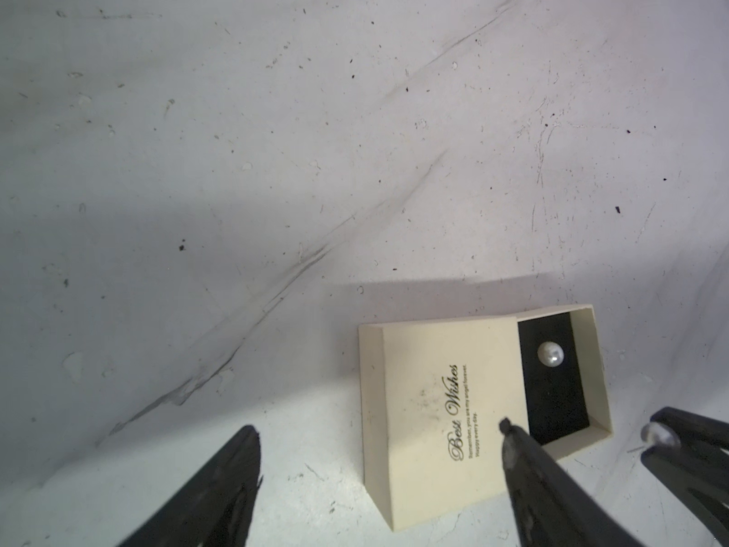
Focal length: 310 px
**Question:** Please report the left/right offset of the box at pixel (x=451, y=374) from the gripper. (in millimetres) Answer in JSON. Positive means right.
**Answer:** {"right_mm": 31}

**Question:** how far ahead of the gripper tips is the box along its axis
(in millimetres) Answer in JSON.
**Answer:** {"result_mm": 48}

